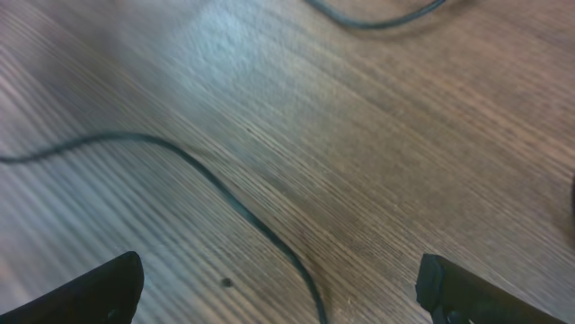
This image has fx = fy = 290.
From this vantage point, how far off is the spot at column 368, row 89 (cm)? 15.0 cm
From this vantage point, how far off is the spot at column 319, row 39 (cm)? 16.0 cm
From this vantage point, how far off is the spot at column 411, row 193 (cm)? 13.9 cm
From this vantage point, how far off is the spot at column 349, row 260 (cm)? 13.9 cm
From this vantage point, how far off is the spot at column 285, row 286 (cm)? 14.3 cm
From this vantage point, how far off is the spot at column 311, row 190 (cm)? 14.8 cm
